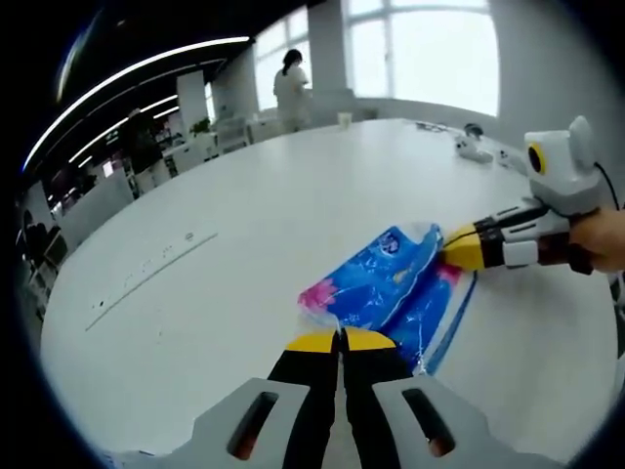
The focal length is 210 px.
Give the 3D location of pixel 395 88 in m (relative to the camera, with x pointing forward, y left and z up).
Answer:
(1.659, -0.641, 1.586)

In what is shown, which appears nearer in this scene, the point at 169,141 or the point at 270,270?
the point at 270,270

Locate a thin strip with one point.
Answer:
[145,279]

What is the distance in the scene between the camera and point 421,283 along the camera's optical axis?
0.149m

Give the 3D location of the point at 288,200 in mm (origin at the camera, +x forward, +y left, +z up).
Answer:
(308, 70, 62)

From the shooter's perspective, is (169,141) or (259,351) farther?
(169,141)

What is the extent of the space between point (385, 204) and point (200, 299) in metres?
0.255

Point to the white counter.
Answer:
(245,225)

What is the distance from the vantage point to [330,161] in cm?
45.2

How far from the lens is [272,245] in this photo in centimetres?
22.5

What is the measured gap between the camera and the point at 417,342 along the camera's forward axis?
0.397 ft

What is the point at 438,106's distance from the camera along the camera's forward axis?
147.6 centimetres

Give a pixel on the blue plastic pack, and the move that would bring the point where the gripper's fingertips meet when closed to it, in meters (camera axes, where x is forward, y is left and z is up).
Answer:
(390, 292), offset (0.020, -0.043, 0.013)

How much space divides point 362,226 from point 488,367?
199 millimetres

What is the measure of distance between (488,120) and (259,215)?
78.49 inches

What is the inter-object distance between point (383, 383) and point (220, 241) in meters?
0.248

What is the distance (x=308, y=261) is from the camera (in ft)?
0.662

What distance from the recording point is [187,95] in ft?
9.940

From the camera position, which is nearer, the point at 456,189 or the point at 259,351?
the point at 259,351

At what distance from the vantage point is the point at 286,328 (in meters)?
0.145
